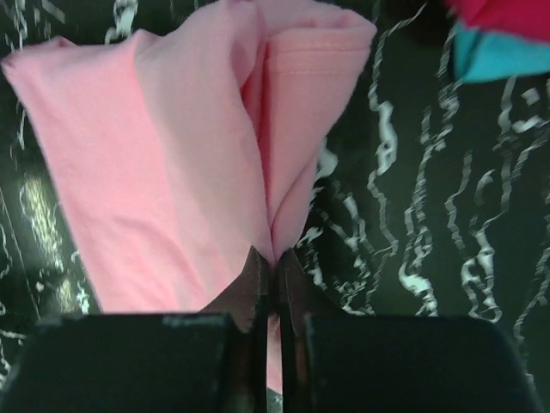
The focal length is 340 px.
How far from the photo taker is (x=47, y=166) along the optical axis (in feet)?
0.84

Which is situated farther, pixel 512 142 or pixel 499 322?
pixel 499 322

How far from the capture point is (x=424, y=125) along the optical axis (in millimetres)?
254

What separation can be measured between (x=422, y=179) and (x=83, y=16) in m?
0.27

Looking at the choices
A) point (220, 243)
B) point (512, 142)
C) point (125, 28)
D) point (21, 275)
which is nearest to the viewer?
point (220, 243)

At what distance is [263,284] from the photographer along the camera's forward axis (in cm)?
10.0

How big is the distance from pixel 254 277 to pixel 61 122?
0.21 m

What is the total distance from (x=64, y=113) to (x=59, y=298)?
0.16 meters

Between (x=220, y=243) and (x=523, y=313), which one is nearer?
(x=220, y=243)

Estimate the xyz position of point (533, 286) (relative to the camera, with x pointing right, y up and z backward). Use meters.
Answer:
(0.226, -0.067, -0.295)

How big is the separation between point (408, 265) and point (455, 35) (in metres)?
0.18

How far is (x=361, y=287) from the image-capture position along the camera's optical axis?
292 mm

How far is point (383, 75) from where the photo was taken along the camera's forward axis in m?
0.24

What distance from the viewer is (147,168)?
222 millimetres

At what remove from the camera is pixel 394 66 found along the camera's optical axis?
24.2 cm

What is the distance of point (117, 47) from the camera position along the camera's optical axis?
20.3cm

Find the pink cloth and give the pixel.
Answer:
(172,163)

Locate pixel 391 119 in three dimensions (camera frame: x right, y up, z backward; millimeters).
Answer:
(85, 68, -253)
